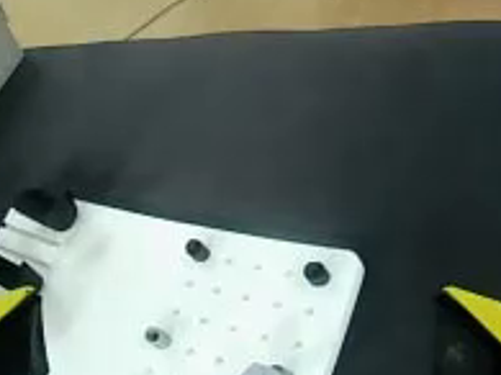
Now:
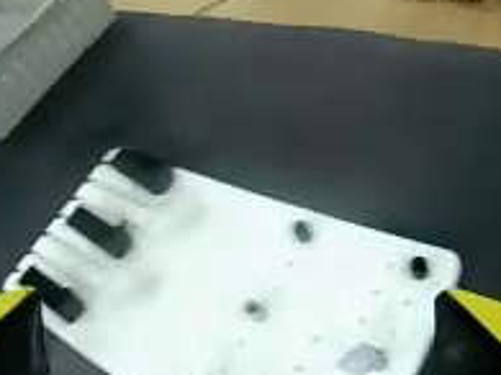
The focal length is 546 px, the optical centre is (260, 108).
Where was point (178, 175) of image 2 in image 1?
[83, 209]
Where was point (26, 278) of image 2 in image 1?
out of view
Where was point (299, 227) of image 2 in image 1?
[193, 246]
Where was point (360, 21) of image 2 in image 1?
[283, 19]
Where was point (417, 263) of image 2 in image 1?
[314, 269]
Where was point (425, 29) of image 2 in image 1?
[352, 16]
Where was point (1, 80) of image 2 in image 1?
out of view
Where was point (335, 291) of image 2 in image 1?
[234, 308]
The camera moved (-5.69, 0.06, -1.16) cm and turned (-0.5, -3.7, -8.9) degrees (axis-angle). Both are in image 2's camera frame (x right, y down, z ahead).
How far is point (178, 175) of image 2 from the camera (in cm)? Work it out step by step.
In image 1: (83, 209)
Lens distortion: too large to triangulate
Estimated depth: about 41.3 cm
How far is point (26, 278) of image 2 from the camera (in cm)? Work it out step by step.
In image 1: out of view, so can't triangulate
Estimated depth: about 35.1 cm
